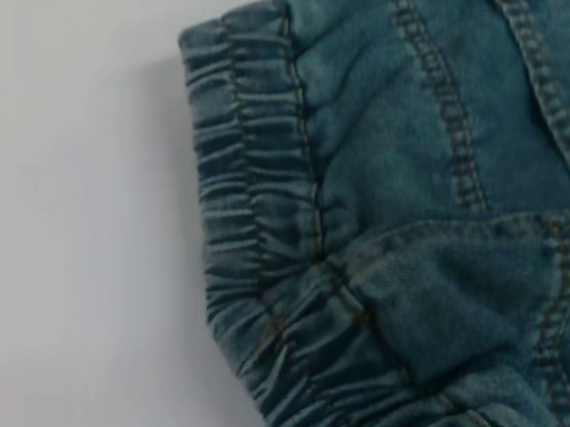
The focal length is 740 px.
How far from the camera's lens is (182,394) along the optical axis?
1.090 feet

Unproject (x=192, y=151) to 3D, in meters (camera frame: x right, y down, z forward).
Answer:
(-0.048, -0.032, 0.384)

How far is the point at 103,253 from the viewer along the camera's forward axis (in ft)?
1.188

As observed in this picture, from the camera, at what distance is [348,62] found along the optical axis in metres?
0.384

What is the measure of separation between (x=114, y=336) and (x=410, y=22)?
8.57 inches

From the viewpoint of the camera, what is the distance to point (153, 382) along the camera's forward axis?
335mm

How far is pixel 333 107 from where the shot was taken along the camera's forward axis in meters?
0.376

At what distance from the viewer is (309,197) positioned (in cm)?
35.6

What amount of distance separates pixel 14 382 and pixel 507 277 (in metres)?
0.223

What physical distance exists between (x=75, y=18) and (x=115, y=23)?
23mm

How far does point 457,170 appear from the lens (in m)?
0.353

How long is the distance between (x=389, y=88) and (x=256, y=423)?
0.579 ft

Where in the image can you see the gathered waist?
(271, 297)

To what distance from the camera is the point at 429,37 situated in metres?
0.386

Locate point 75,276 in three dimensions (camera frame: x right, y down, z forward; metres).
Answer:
(-0.101, 0.030, 0.357)
